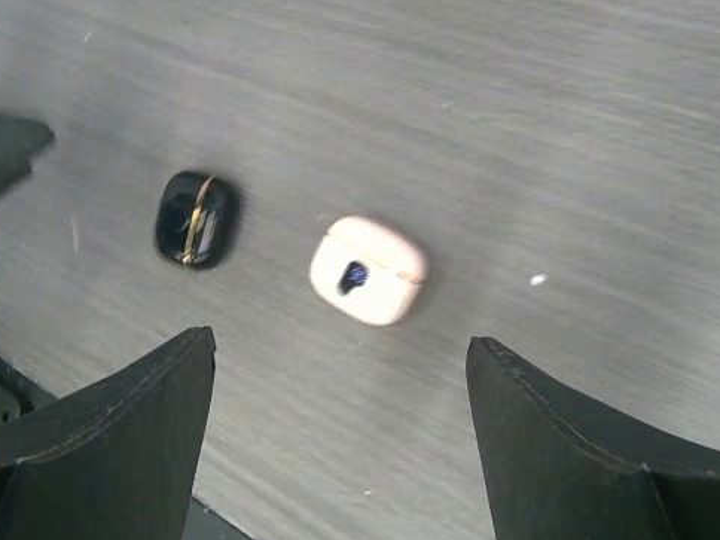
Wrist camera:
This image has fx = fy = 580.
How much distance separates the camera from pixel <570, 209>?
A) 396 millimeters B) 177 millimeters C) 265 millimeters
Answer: C) 265 millimeters
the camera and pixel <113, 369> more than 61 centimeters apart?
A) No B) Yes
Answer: A) No
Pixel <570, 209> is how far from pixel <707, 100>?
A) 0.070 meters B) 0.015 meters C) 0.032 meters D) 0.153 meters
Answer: A) 0.070 meters
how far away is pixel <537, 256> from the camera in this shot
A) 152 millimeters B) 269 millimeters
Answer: B) 269 millimeters
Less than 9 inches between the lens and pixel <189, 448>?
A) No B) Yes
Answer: B) Yes
